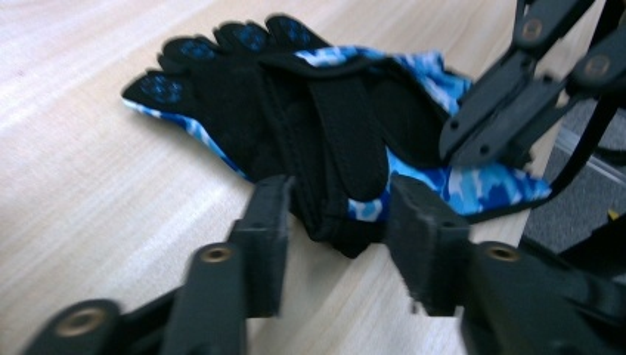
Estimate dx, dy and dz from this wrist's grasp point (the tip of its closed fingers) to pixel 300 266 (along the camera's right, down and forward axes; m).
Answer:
(-0.014, 0.025, 0.005)

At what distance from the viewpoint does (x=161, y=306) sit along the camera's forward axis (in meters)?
0.065

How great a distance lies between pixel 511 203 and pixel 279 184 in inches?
4.06

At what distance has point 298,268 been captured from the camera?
4.65 inches

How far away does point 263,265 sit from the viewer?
73 millimetres

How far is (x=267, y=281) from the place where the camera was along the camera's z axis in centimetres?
7.3

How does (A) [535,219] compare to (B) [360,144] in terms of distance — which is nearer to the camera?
(B) [360,144]

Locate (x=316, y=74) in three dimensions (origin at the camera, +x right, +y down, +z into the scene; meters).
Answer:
(0.001, -0.037, 0.117)

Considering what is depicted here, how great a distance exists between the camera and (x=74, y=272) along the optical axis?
10.4 cm

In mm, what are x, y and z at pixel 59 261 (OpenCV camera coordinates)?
(-84, 28, 105)

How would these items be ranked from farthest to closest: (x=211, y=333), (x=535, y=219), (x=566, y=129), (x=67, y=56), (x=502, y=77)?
(x=566, y=129), (x=535, y=219), (x=67, y=56), (x=502, y=77), (x=211, y=333)

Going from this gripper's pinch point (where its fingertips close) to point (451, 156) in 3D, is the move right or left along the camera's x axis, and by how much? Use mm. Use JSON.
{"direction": "right", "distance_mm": 42}

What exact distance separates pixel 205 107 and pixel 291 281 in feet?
0.248

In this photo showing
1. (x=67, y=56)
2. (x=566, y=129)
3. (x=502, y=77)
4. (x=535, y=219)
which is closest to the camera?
(x=502, y=77)

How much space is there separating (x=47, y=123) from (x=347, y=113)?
11.8 centimetres

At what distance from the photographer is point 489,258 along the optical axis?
0.065 m

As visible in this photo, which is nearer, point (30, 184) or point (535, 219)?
point (30, 184)

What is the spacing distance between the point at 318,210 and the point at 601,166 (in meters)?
1.287

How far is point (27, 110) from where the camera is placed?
12.7cm

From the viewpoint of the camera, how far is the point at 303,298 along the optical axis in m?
0.114

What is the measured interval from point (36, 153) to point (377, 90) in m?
0.135

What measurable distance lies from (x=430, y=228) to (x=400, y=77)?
89 mm

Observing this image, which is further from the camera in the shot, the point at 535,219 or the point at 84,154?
the point at 535,219

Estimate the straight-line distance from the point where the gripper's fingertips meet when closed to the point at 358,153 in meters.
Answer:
0.017

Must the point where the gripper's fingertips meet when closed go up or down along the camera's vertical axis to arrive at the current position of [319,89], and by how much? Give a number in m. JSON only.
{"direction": "up", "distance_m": 0.040}

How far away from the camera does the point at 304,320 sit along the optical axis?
11.1 cm

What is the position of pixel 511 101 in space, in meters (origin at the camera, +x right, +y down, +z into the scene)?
(0.067, -0.026, 0.108)
